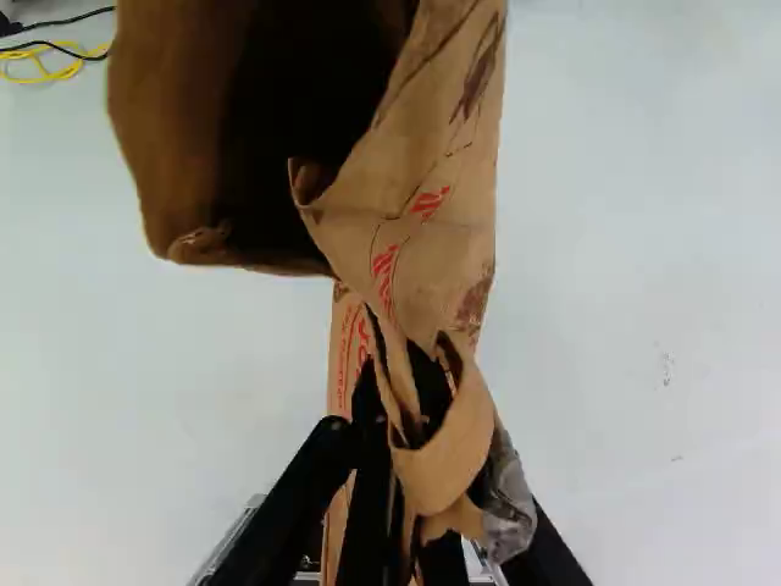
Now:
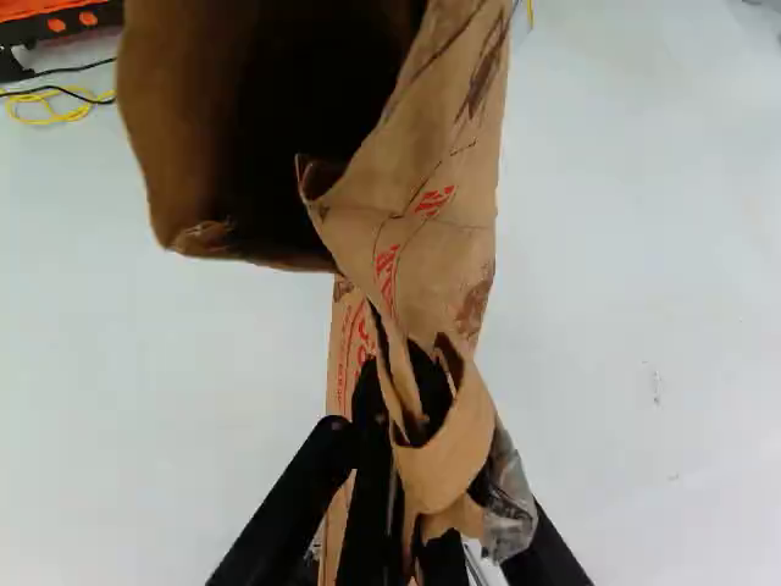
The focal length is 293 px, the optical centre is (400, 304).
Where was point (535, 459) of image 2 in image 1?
[536, 437]
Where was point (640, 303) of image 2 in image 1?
[656, 283]
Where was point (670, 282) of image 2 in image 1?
[691, 262]
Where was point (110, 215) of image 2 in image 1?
[106, 181]
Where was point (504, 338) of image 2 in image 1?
[512, 317]
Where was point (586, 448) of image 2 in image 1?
[588, 428]
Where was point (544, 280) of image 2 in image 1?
[558, 257]
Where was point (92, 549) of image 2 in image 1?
[108, 510]
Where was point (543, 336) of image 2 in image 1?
[553, 315]
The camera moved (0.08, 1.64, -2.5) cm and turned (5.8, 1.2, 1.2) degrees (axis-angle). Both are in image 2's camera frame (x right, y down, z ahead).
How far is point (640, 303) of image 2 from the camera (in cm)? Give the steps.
Same point in image 1: (656, 283)
Lens distortion: small
Without the rotation = (656, 283) rotated by (-5.8, -1.2, -1.2) degrees = (644, 308)
Shift in y = 308 - 303 = 5 px, too small to triangulate
Depth by eye ≈ 102.5 cm
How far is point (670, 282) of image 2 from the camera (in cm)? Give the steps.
Same point in image 1: (691, 262)
Lens distortion: small
Without the rotation = (691, 262) rotated by (-5.8, -1.2, -1.2) degrees = (676, 287)
Shift in x = 676 - 670 = 6 px, too small to triangulate
Depth by eye ≈ 105.8 cm
